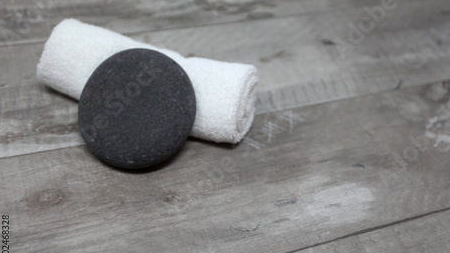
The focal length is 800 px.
Operator: How much jaw opening does the smooth round stone at (x=136, y=109) require?
Robot: 3 in
Operator: Find the distance between the white terry towel at (x=205, y=77) and the smooth round stone at (x=136, y=109).
Robot: 2 in
Operator: How long is the white terry towel at (x=205, y=77) physically?
Robot: 6 in
